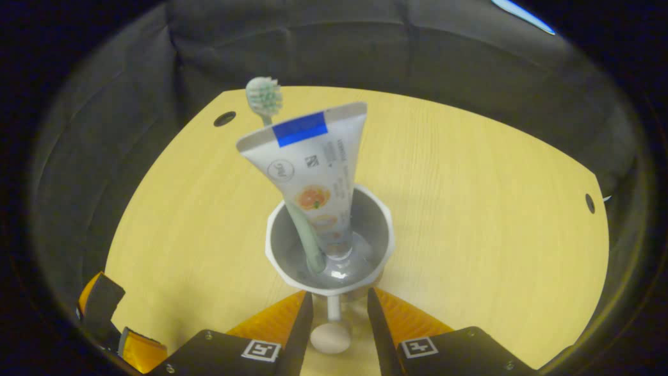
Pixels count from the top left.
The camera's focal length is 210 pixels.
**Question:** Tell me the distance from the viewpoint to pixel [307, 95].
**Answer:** 13.4 in

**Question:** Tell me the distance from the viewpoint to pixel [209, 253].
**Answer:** 7.3 in

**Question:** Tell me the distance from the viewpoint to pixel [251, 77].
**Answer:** 18.6 in

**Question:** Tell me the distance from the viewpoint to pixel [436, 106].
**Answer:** 12.1 in

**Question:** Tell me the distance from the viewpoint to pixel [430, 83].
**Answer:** 13.3 in

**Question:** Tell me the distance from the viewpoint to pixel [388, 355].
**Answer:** 2.5 in

